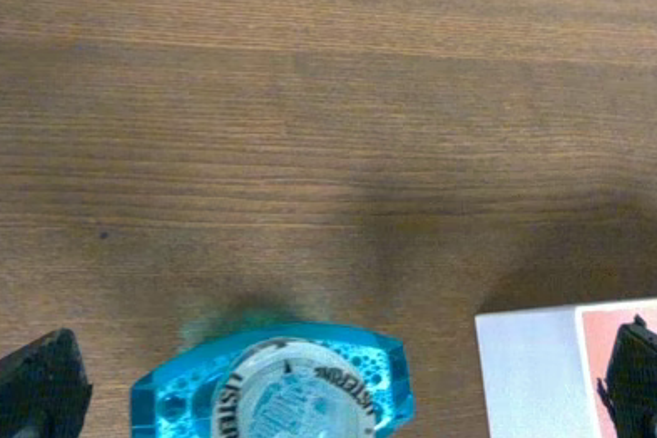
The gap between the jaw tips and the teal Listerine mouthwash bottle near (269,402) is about 1.9cm.
